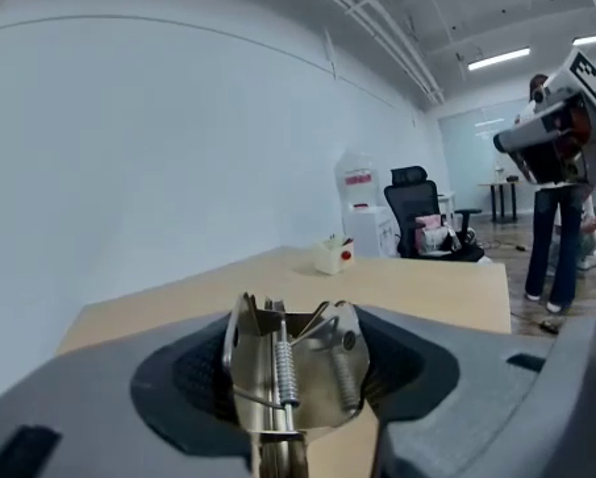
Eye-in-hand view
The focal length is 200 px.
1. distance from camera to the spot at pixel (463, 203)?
Roughly 140.0 in from the viewpoint.
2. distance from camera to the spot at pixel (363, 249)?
Roughly 58.6 in from the viewpoint.
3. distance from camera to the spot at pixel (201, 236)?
Roughly 34.5 in from the viewpoint.
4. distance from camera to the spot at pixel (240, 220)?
Roughly 39.3 in from the viewpoint.
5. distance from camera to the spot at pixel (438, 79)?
Roughly 123.2 in from the viewpoint.
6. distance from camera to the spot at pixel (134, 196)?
Roughly 26.3 in from the viewpoint.
